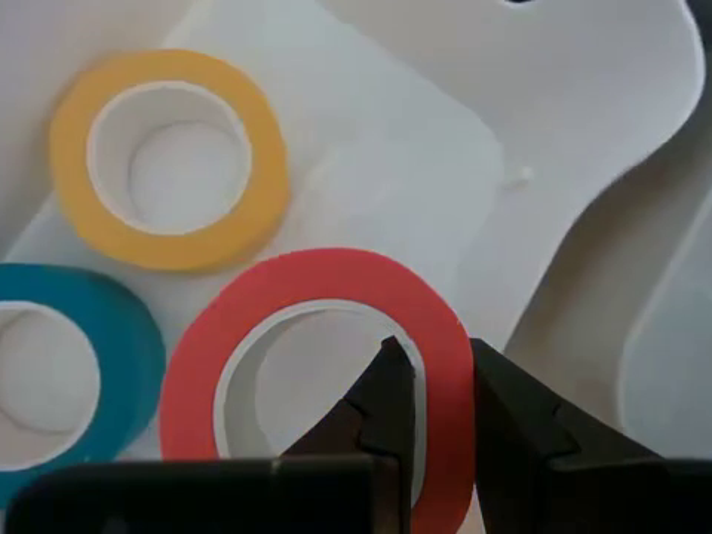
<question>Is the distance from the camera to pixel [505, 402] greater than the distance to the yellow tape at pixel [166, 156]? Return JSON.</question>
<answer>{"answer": false}</answer>
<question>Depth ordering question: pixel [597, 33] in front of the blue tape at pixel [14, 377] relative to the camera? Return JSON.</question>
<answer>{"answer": true}</answer>
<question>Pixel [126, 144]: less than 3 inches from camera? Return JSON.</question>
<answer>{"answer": false}</answer>
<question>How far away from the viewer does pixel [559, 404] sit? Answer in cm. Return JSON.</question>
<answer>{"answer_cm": 7.1}</answer>
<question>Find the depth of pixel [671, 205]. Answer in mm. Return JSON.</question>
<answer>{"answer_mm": 117}</answer>
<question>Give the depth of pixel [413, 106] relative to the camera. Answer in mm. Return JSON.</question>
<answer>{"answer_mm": 167}</answer>
